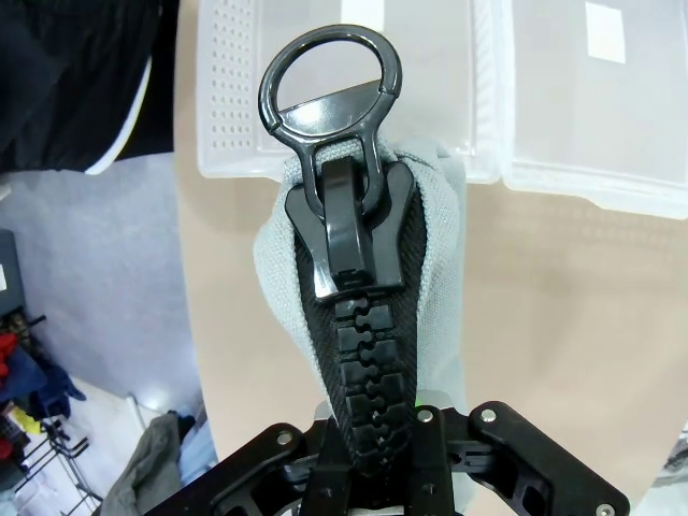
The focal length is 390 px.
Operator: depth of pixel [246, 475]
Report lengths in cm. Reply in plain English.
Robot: The distance between the lens and pixel [246, 475] is 8 cm.
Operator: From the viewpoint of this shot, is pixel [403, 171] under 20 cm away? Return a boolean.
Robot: true
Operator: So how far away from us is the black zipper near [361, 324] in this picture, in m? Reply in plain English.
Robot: The camera is separated from the black zipper near [361, 324] by 0.09 m.
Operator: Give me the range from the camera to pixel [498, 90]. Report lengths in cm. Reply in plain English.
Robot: The camera sees pixel [498, 90] at a depth of 21 cm.
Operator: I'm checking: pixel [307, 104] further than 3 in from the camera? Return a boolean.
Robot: true
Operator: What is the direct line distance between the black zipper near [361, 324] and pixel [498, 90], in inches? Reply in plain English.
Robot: The distance from the black zipper near [361, 324] to pixel [498, 90] is 8 in.
